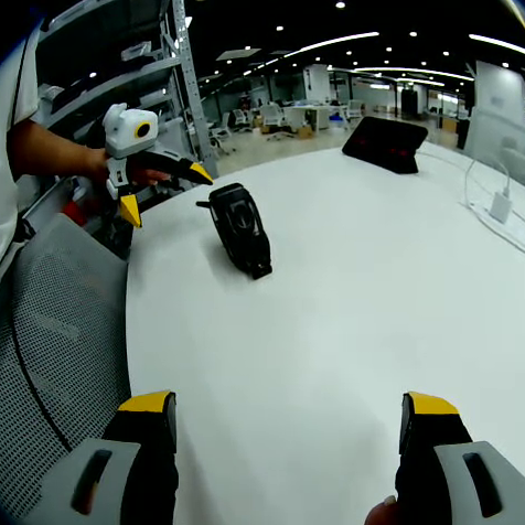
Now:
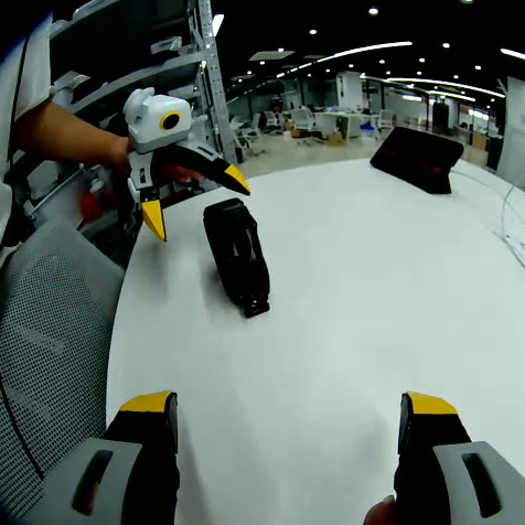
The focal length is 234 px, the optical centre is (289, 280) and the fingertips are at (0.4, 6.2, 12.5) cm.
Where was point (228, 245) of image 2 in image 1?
[235, 219]
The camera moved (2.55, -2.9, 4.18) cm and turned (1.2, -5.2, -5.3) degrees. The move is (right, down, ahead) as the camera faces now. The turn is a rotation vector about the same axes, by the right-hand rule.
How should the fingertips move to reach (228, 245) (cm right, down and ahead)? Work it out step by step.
Same point in image 1: (235, 219)
Lens distortion: small
Corrected for the turn = (235, 219) rotated by (-1.2, 5.2, 5.3) degrees = (263, 221)
Parallax in x = 263 - 228 = 35 px
Pixels from centre = 263 - 289 = -26 px
Depth = (focal length * move right - pixels from centre * move ahead) / parallax = (234 * 2.55 - (-26) * 4.18) / 35 = (596.7 - (-108.68)) / 35 = 705.38 / 35 = 20.2 cm
Right of the camera: about -5.4 cm
Down from the camera: about -3.1 cm
From the fingertips = (right, down, depth) - fingertips = (-5.4, -3.1, 20.2) - (0.4, 6.2, 12.5) = (-5.8, -9.3, 7.7) cm
If I closed now, would that point be between the fingertips? no
